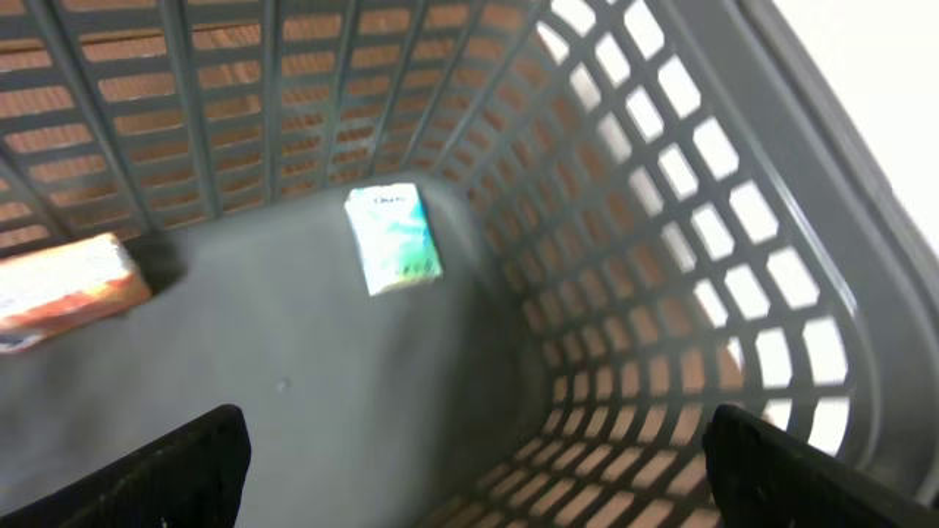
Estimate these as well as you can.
Straight-line range from the fingertips to the green packet: 252 mm.
